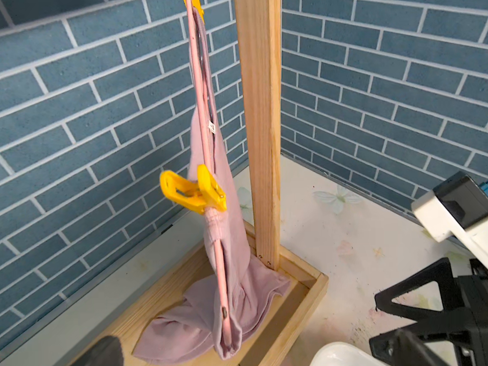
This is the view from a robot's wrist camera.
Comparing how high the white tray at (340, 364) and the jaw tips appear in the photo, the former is lower.
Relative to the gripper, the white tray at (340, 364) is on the right.
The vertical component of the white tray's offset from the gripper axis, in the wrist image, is 33.1 cm down.
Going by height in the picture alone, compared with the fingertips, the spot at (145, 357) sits lower.
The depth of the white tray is 41.6 cm.
